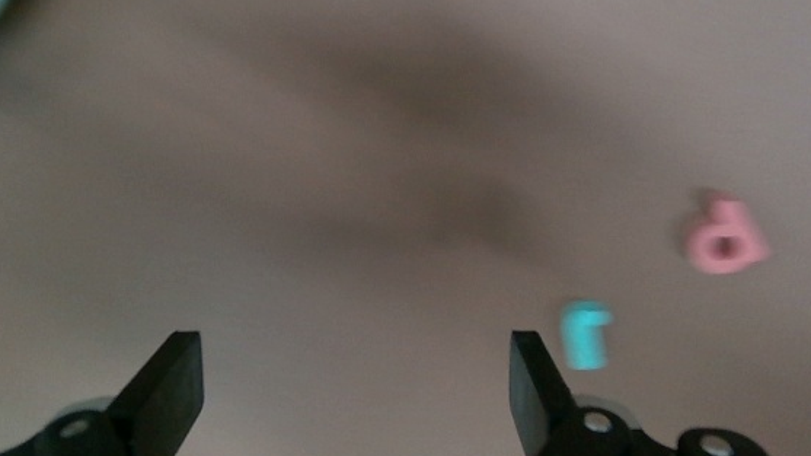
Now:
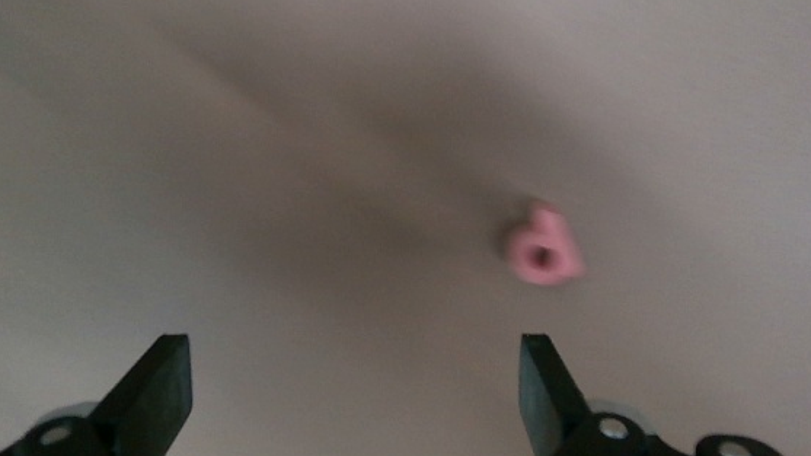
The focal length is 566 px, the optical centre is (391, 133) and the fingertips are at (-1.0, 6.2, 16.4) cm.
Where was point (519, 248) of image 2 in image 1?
[698, 241]
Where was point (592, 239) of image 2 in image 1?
[774, 221]
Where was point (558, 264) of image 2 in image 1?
[742, 251]
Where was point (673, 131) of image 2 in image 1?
out of view
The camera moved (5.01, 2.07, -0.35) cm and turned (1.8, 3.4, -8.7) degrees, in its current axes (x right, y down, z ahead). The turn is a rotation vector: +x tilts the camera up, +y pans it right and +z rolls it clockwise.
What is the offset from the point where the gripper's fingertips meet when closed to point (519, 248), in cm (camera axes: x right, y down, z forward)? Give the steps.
Match in image 1: (698, 241)
Lens distortion: small
Without the rotation = (698, 241) rotated by (-1.8, -3.4, 8.7) degrees = (638, 298)
Parallax in x = 638 - 519 = 119 px
Pixels from centre = 638 - 391 = 247 px
Depth = (focal length · move right - pixels from centre · move ahead) / parallax = (566 · 5.01 - 247 · (-0.35)) / 119 = (2835.66 - (-86.45)) / 119 = 2922.11 / 119 = 24.6 cm
Right of the camera = (x - centre x) · depth / focal length = (519 - 391) · 24.6 / 566 = 5.6 cm
Down from the camera = (y - centre y) · depth / focal length = (248 - 133) · 24.6 / 566 = 5.0 cm
Offset = (right, down, depth) - fingertips = (5.6, 5.0, 24.6) - (-1.0, 6.2, 16.4) = (6.6, -1.2, 8.2) cm
Between the fingers? no
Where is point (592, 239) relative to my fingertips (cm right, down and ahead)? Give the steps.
Match in image 1: (774, 221)
Lens distortion: small
Without the rotation = (774, 221) rotated by (-1.8, -3.4, 8.7) degrees = (711, 289)
Parallax in x = 711 - 592 = 119 px
Pixels from centre = 711 - 391 = 320 px
Depth = (focal length · move right - pixels from centre · move ahead) / parallax = (566 · 5.01 - 320 · (-0.35)) / 119 = (2835.66 - (-112)) / 119 = 2947.66 / 119 = 24.8 cm
Right of the camera = (x - centre x) · depth / focal length = (592 - 391) · 24.8 / 566 = 8.8 cm
Down from the camera = (y - centre y) · depth / focal length = (239 - 133) · 24.8 / 566 = 4.6 cm
Offset = (right, down, depth) - fingertips = (8.8, 4.6, 24.8) - (-1.0, 6.2, 16.4) = (9.8, -1.6, 8.4) cm
Between the fingers? no
